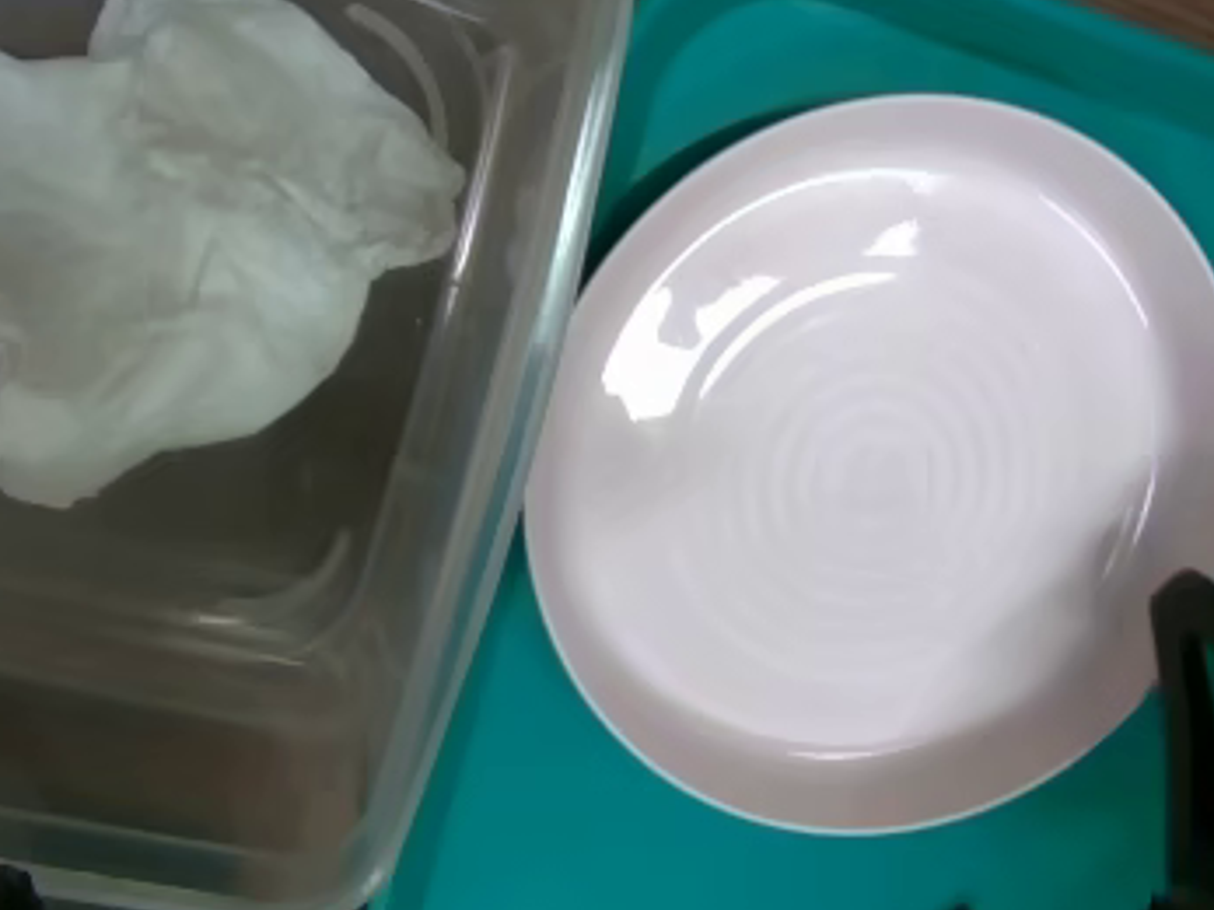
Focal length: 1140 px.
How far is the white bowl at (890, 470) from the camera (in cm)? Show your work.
Real size ≈ 18.6 cm
Edges: (799, 827), (986, 101)
Apparent size = sqrt((986 - 799)^2 + (827 - 101)^2) = 750 px
Depth = focal length * real size / apparent size = 1140 * 18.6 / 750 = 28.3 cm
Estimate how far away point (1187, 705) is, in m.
0.268
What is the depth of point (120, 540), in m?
0.276
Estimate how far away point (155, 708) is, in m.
0.288
